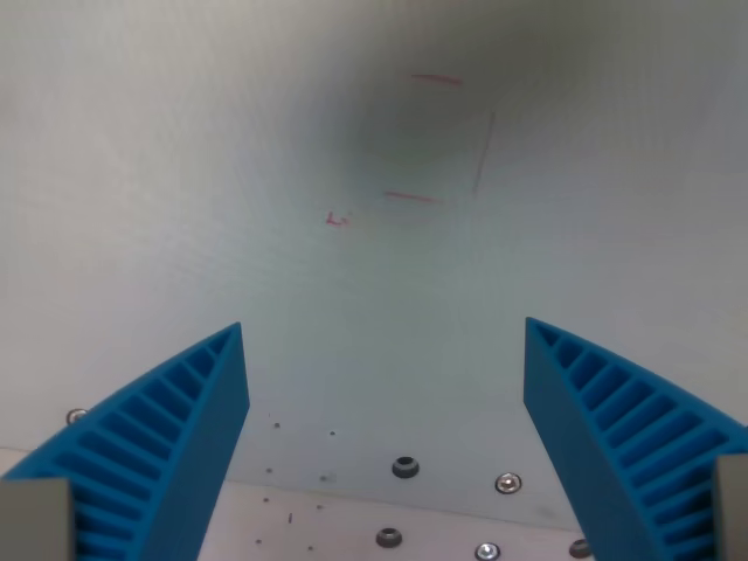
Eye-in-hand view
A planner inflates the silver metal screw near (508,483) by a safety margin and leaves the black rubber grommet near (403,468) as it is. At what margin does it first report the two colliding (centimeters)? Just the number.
5

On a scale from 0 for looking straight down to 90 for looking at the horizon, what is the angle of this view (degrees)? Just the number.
24

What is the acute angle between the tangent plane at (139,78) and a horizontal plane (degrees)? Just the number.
0

